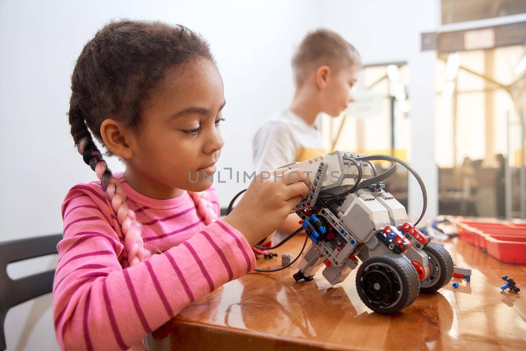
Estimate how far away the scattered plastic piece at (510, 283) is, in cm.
57.8
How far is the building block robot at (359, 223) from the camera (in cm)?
54.8
